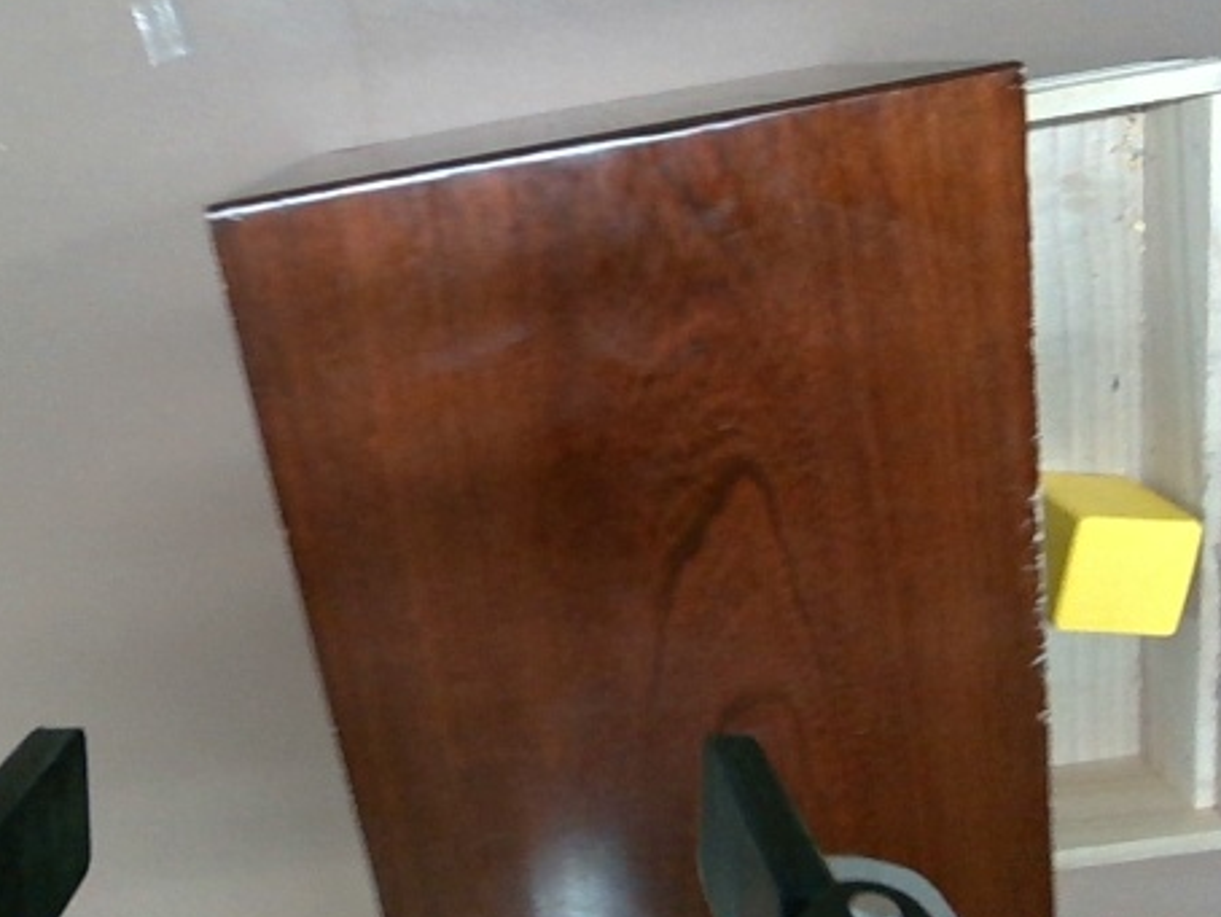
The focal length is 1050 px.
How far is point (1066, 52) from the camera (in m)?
0.506
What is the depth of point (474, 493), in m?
0.350
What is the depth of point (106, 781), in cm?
62.2
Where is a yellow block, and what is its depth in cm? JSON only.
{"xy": [1120, 547], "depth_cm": 39.6}
